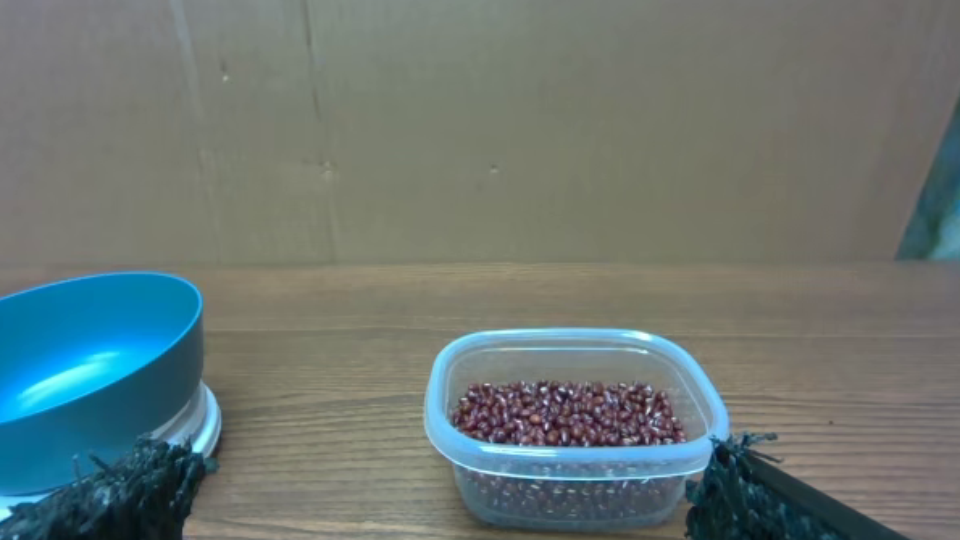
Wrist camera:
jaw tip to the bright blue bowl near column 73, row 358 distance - 392 mm
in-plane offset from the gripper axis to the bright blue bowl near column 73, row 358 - left by 275 mm / down by 136 mm
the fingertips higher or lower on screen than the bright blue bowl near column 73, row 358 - lower
